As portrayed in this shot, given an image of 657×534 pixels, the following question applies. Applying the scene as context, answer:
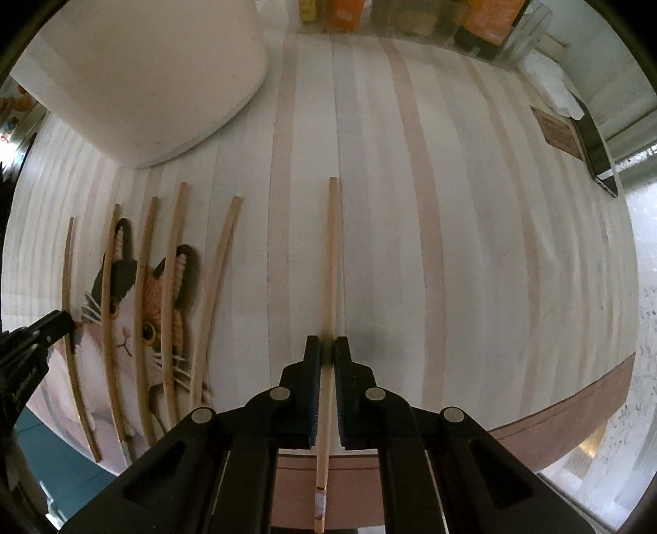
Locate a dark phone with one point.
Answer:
(595, 151)

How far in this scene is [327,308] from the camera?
127mm

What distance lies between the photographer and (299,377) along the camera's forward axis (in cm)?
8.6

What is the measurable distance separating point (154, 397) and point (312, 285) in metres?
0.133

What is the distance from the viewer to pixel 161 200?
0.136 metres

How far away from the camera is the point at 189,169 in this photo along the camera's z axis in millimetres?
137

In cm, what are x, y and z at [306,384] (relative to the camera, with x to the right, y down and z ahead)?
(-0.7, 3.6, 8.1)

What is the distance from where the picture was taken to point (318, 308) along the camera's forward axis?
12.8 centimetres

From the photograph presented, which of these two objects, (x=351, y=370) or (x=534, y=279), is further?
(x=534, y=279)

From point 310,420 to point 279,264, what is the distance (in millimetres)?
84

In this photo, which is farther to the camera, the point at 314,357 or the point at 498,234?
the point at 498,234

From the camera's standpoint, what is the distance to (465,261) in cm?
12.8

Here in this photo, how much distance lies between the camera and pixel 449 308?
126mm

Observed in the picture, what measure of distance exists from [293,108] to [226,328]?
5.62 inches

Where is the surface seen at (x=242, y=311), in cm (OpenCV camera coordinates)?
(-4.6, 1.7, 13.0)

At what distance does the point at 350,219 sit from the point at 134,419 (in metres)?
0.209

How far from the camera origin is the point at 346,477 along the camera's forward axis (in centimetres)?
12.0
